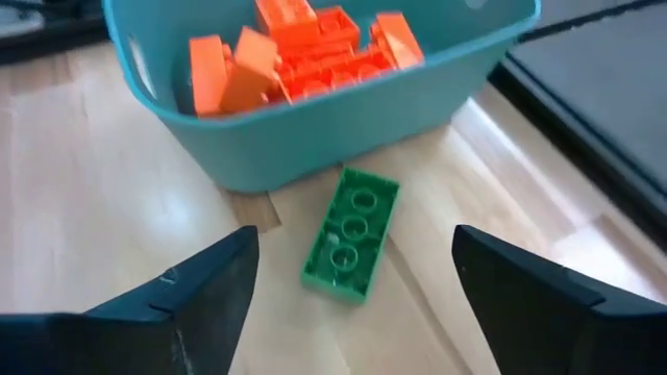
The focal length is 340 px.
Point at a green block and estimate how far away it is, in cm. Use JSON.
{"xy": [346, 251], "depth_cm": 16.3}
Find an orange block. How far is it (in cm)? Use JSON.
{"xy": [253, 76], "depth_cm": 17.0}
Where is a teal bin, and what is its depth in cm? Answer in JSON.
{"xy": [255, 149], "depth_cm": 14.8}
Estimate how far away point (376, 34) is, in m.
0.232
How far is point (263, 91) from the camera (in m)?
0.178
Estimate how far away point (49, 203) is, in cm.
19.0
